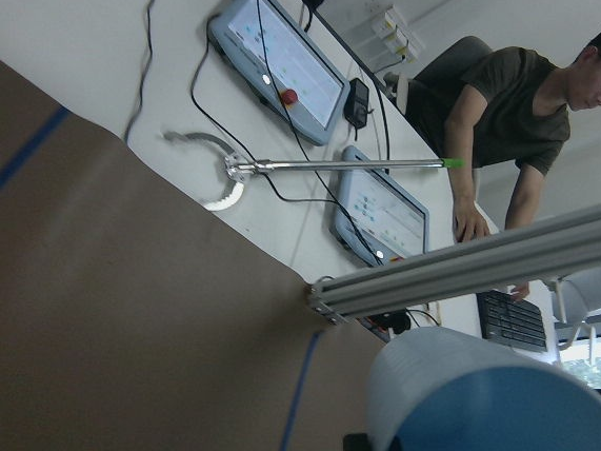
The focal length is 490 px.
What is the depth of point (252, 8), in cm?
88.8
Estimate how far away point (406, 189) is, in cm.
117.3
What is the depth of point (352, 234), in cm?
89.3
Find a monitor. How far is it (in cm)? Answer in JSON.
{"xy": [312, 86], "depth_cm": 95.4}
